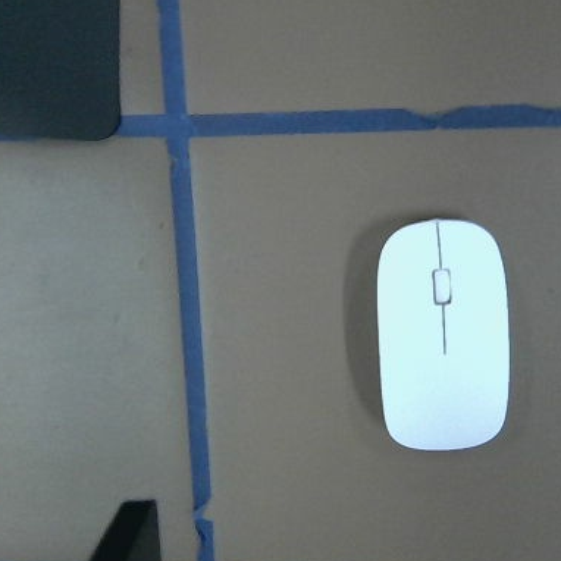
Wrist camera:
Left or right of the claw is the white mouse at pixel (x=441, y=335)?

Right for the white mouse at pixel (x=441, y=335).

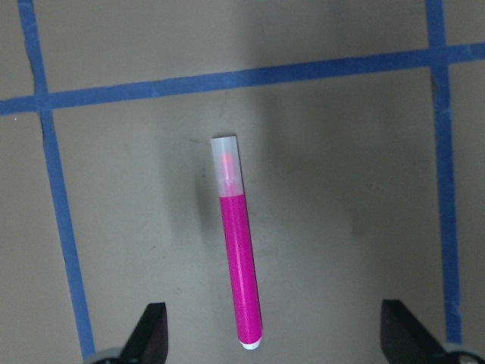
Left or right of the claw is the magenta pen at pixel (x=240, y=265)?

Left for the magenta pen at pixel (x=240, y=265).

